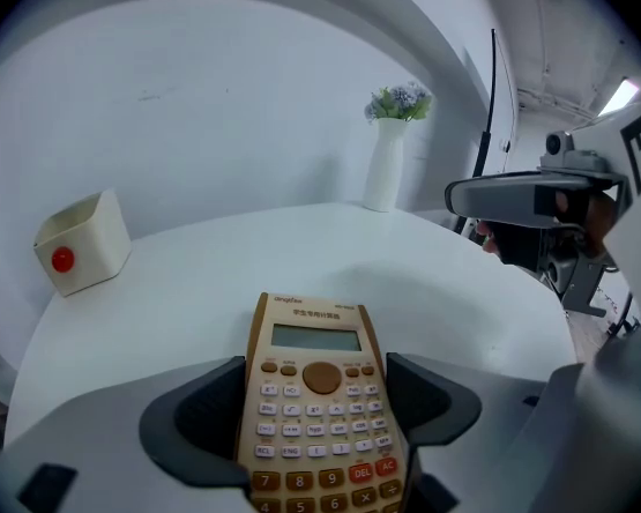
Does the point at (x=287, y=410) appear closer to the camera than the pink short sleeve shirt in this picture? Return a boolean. no pink short sleeve shirt visible
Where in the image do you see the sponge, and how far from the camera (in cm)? sponge not found
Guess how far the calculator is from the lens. 10.3 cm
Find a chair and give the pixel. chair not found
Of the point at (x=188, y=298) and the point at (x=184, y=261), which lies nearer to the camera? the point at (x=188, y=298)
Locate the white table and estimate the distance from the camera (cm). (x=235, y=261), 21.5 cm
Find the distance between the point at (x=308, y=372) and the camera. 9.0 cm
